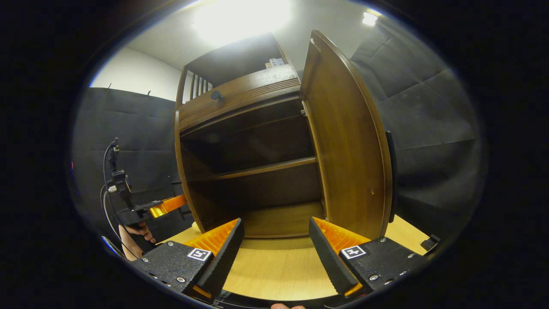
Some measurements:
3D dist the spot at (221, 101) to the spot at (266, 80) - 17.8 centimeters
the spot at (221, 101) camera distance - 43.2 centimeters
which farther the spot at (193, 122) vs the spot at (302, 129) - the spot at (302, 129)
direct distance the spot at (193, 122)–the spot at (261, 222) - 58.2 centimeters
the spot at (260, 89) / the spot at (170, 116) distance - 144.7 centimeters
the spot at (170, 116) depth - 118.7 centimeters
